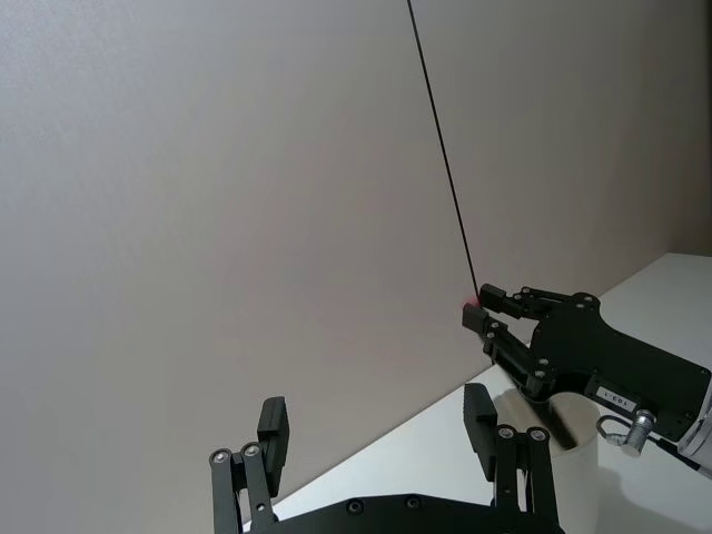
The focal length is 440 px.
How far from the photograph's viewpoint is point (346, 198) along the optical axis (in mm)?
483

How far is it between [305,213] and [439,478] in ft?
1.033

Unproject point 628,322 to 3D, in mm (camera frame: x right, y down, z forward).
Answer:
(386, 88, 622)

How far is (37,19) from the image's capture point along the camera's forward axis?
1.099 ft

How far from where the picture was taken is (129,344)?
0.399 metres

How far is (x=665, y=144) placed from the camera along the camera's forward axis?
0.728 meters

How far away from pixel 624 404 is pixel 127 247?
0.397m

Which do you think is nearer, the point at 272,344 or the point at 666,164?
the point at 272,344

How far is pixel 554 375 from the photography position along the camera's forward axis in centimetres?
26.2

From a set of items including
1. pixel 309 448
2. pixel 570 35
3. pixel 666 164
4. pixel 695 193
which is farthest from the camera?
pixel 695 193

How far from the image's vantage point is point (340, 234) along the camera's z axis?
1.598ft

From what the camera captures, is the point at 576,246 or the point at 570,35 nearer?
the point at 570,35

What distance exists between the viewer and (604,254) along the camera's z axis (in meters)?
0.702

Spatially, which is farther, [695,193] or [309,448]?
[695,193]

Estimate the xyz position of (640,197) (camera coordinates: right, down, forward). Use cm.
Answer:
(46.9, -10.5, 72.1)

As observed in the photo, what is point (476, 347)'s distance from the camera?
1.988 ft

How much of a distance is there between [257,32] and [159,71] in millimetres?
99

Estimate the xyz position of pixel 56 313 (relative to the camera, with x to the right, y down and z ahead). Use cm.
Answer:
(-25.5, 4.5, 36.8)

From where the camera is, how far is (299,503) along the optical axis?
481 mm

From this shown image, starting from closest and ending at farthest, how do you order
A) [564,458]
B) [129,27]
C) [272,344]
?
[564,458] → [129,27] → [272,344]

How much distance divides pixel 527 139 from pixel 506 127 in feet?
0.138

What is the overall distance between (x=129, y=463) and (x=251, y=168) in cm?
30.6

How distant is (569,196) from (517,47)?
22.5cm
